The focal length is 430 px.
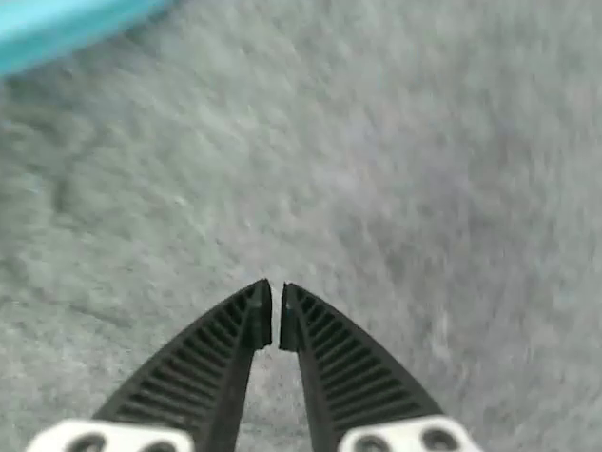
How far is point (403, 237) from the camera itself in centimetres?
21.5

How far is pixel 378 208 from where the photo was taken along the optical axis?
0.213 meters

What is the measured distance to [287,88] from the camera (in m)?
0.207

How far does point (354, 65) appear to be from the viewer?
0.212 metres

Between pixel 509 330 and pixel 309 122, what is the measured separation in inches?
5.86

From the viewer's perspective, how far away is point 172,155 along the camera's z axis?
199 millimetres

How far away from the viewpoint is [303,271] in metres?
0.208

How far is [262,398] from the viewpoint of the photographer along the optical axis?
0.671ft

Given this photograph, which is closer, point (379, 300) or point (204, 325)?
point (204, 325)

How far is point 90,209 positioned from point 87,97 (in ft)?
0.165

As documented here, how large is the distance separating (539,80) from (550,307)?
121mm

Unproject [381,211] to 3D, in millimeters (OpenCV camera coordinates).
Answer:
(40, -7, 213)

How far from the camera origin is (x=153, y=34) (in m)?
0.199

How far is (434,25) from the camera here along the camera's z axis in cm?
21.9

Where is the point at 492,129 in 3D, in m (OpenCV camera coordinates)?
(0.100, -0.050, 0.223)

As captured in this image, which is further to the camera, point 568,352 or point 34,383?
point 568,352

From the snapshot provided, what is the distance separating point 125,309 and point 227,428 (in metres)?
0.124

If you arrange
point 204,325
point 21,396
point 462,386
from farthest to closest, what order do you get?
point 462,386, point 21,396, point 204,325

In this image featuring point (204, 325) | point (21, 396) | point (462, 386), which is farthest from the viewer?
point (462, 386)

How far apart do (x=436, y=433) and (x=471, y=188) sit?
0.170 metres

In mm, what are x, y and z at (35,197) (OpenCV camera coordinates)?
(-117, -13, 191)

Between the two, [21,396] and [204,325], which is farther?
[21,396]

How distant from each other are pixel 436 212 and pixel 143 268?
145 millimetres
